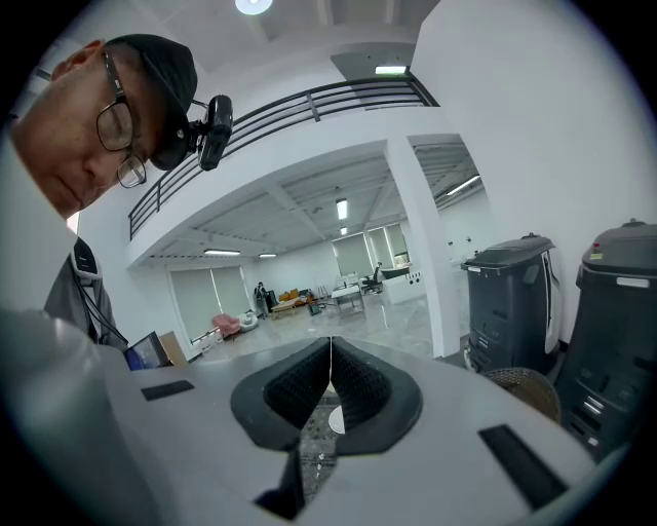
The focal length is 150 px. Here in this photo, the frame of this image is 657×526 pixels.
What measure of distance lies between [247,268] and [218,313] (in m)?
2.079

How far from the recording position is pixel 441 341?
4.240 ft

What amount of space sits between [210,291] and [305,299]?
3414mm

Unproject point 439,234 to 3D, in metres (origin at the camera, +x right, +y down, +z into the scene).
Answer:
(1.040, -0.266, 1.259)

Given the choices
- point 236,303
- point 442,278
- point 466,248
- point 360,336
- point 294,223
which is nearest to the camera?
point 442,278

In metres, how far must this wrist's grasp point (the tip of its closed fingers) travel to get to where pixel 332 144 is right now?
1.764

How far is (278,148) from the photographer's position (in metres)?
1.404

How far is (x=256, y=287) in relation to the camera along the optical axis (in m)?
5.934

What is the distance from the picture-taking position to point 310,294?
19.096ft

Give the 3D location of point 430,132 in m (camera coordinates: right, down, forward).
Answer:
(1.124, -1.445, 1.218)

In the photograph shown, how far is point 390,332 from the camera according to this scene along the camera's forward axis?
108.74 inches

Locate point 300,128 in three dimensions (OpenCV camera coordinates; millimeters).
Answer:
(-306, -1455, 1361)

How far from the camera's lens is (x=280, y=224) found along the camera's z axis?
365.0cm

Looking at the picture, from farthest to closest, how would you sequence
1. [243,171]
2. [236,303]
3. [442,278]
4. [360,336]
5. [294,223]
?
[236,303], [294,223], [360,336], [243,171], [442,278]

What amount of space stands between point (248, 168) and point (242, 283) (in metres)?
5.458

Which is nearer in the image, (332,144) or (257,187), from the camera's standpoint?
(332,144)

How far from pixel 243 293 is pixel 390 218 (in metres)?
6.494

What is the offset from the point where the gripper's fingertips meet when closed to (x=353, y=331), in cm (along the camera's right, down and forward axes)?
(56.3, 145.8, 314.8)

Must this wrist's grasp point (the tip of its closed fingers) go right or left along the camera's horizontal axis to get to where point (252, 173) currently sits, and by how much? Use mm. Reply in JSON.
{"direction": "left", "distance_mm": 824}

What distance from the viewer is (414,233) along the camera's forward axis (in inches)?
57.68

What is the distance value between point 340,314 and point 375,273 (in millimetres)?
2184

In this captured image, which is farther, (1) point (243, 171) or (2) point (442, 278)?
(1) point (243, 171)

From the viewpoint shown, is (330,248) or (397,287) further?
(330,248)

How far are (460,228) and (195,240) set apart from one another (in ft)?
25.247

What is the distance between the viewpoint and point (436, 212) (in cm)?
126.0

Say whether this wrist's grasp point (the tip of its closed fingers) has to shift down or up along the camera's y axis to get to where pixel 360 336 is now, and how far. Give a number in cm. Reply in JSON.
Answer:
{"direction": "down", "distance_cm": 144.2}

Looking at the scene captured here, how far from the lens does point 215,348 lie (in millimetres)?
3548
